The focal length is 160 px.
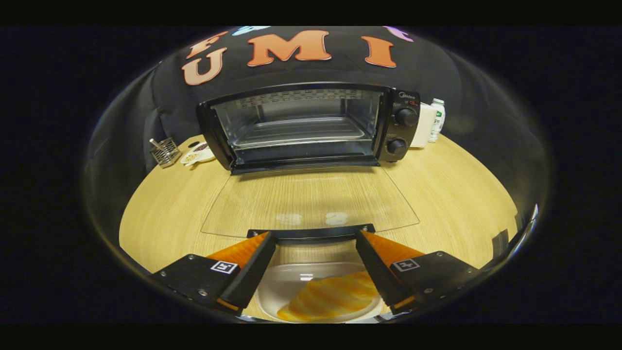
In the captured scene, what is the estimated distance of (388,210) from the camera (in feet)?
0.707

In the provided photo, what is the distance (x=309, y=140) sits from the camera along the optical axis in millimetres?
261

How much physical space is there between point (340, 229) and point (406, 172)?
0.708 ft

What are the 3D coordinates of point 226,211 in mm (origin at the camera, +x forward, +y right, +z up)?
(229, -146, -57)

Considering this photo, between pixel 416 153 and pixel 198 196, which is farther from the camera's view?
pixel 416 153

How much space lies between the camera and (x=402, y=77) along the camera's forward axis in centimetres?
54.1

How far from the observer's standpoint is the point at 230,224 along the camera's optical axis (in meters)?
0.209

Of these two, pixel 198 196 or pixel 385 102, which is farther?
pixel 198 196

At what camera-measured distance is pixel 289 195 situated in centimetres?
25.3

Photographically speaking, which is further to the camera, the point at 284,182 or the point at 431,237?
the point at 284,182

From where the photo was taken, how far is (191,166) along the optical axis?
36.1 cm

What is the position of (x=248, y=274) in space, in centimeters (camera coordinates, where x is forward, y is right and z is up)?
(7.9, -4.3, -6.9)

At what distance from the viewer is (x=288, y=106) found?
1.260 ft

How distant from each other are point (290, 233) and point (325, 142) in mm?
172

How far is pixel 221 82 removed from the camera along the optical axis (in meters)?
0.547

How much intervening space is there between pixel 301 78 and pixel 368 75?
321 mm

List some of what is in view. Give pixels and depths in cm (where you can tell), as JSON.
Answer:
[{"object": "little dish", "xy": [197, 154], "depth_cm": 38.6}, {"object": "small bottle", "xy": [437, 119]}, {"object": "white plate", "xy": [277, 287]}, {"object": "black toaster oven", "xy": [311, 127]}, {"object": "small wire rack", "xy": [164, 151]}]

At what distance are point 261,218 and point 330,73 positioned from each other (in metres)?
0.738
